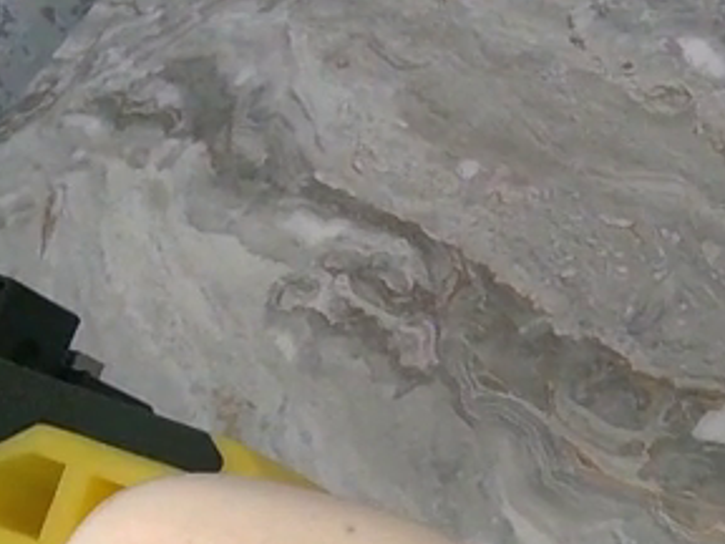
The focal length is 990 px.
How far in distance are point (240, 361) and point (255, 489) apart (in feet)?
1.166

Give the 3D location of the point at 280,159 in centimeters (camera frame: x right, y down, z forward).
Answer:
(-4.1, -5.7, 52.4)

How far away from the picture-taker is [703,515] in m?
0.318

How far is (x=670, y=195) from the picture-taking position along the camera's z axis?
397 millimetres

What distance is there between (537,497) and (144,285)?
0.833 feet

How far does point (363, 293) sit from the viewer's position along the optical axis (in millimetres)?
446

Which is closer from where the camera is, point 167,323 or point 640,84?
point 640,84

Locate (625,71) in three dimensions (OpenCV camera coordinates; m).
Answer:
(0.119, -0.090, 0.445)

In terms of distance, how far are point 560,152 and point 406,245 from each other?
0.080m

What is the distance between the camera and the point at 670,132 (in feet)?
1.361

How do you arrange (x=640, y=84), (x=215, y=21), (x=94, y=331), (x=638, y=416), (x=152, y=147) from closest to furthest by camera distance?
(x=638, y=416) → (x=640, y=84) → (x=94, y=331) → (x=152, y=147) → (x=215, y=21)

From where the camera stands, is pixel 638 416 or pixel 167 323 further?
pixel 167 323

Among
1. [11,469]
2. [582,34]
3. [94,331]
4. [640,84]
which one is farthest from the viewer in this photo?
[94,331]

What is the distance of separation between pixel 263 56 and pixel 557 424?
1.018ft

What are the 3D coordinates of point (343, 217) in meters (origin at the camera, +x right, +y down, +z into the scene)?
(-0.008, -0.025, 0.479)

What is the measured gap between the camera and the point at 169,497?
10.6 cm

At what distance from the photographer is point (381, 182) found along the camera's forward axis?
18.88 inches

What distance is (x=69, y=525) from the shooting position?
0.131 meters

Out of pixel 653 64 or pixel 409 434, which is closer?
pixel 409 434

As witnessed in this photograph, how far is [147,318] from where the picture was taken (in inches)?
19.87

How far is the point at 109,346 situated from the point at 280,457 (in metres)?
0.134

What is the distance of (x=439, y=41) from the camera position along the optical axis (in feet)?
1.696

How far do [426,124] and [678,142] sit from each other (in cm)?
12.8
